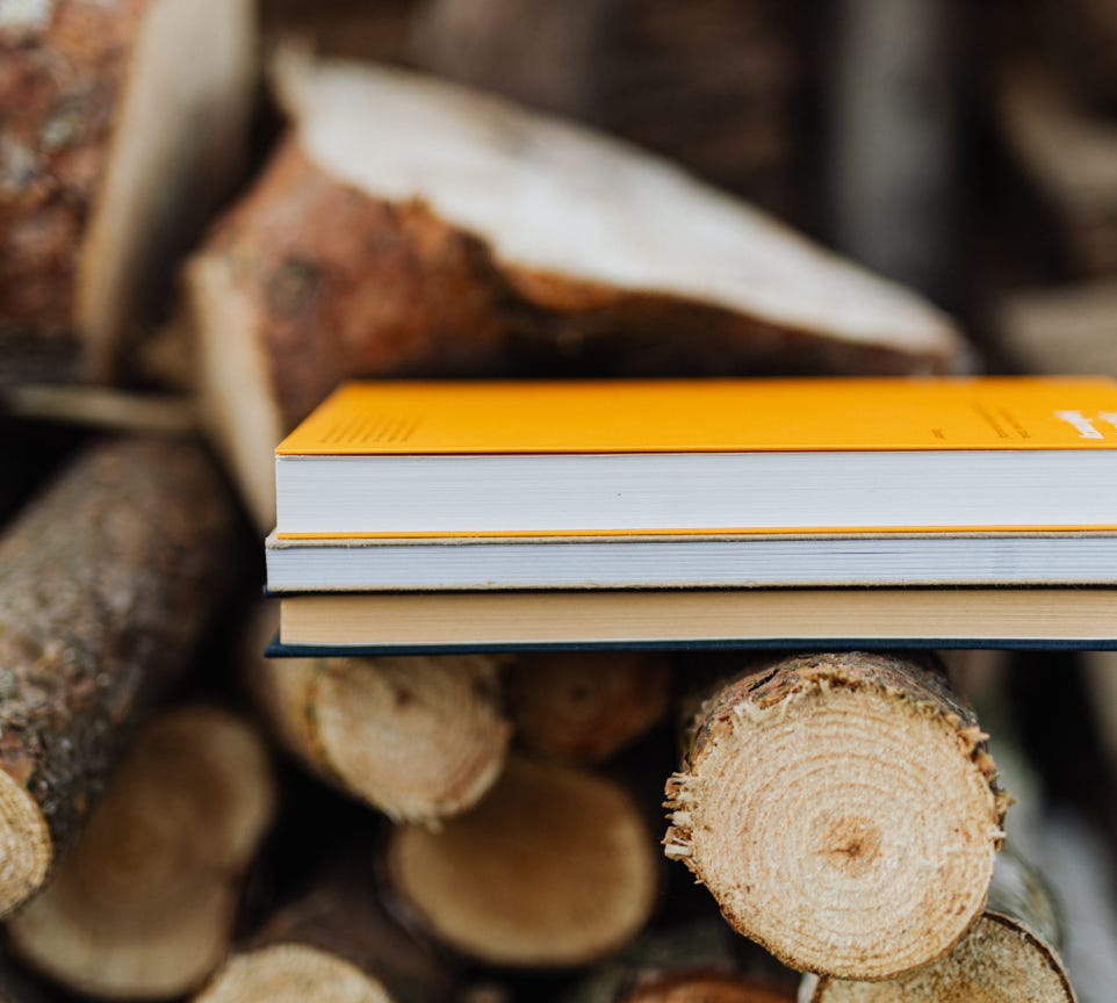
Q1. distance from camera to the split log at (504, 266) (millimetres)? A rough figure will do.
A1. 515

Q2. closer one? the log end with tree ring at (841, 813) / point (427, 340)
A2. log end with tree ring at (841, 813)

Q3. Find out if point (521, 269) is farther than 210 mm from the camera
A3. yes

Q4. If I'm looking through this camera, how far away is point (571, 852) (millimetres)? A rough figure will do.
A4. 530

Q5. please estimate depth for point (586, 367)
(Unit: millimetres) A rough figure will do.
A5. 557

